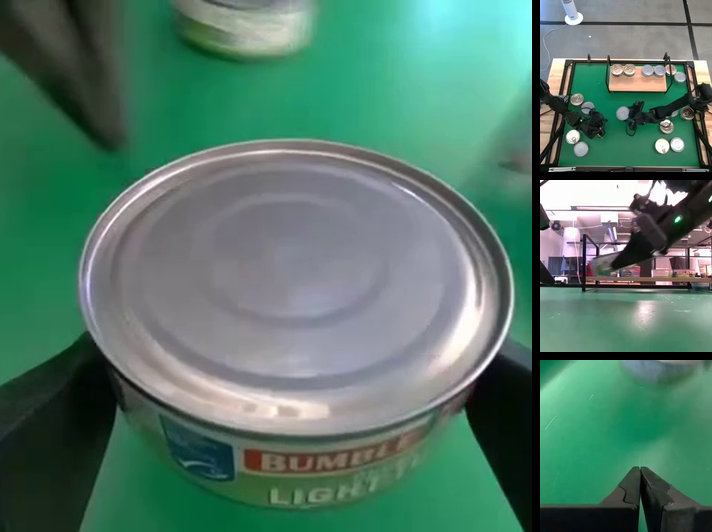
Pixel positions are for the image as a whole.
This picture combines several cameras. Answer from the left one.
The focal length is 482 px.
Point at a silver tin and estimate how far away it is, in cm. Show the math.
Location: (293, 309)
Edge pixels: (136, 183), (437, 427)
Size in pixels = sqrt((437 - 136)**2 + (427 - 183)**2) = 387 px
Physical size ~ 7.6 cm
Depth = focal length * physical size / size in pixels = 482 * 7.6 / 387 = 9.5 cm
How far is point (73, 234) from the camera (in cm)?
20.5
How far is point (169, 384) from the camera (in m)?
0.078
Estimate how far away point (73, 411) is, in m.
0.081
